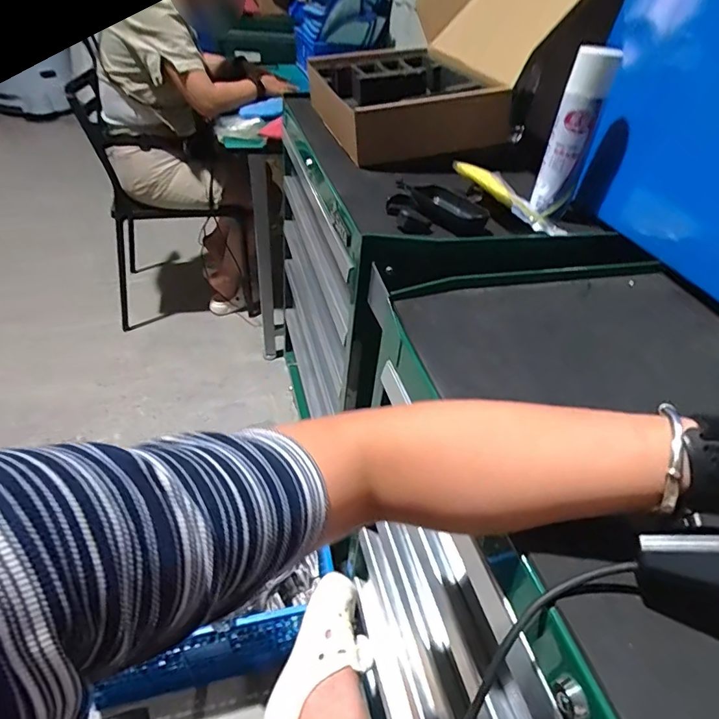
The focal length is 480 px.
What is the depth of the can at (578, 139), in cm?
61.1
